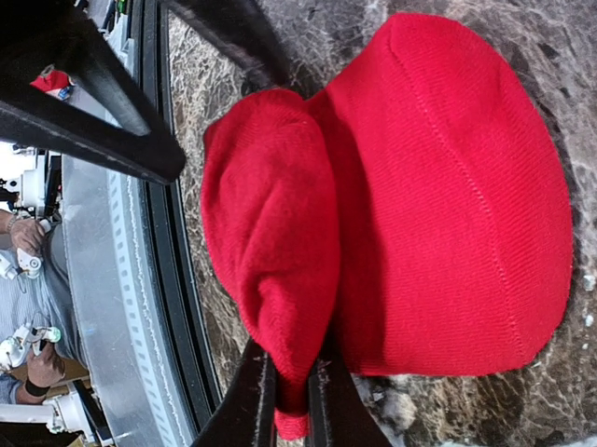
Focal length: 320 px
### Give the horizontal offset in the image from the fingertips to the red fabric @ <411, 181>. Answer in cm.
right by 2.5

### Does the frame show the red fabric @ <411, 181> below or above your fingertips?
above

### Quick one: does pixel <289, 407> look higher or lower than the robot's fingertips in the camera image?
lower

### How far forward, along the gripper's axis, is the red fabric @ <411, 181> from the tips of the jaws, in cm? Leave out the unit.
0.9

